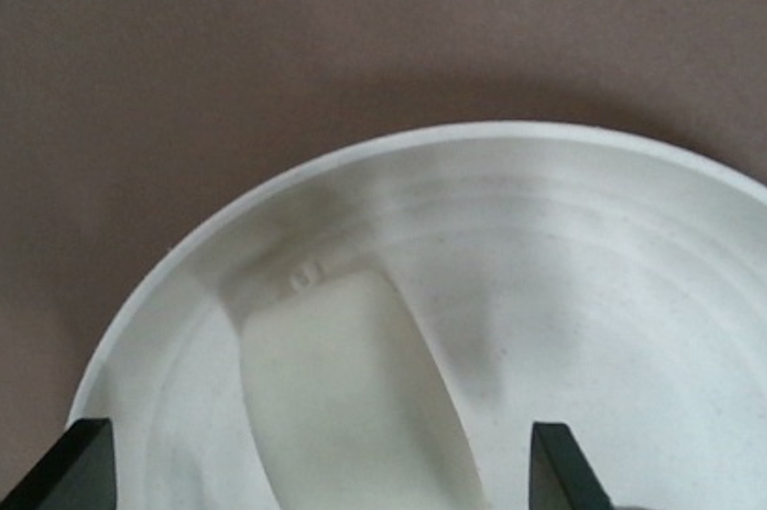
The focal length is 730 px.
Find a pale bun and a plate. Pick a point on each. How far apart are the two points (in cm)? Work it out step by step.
Pale bun: pixel (357, 419), depth ≈ 15.0 cm
Plate: pixel (681, 297), depth ≈ 16.4 cm
Gap across the image ≈ 7.7 cm
Depth gap = 16.4 − 15.0 = 1.4 cm
Distance = √(gap across the image² + depth gap²) = √(7.7² + 1.4²) = 7.8 cm
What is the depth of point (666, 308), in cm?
16.5
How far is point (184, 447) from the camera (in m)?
0.175
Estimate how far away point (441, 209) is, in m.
0.161
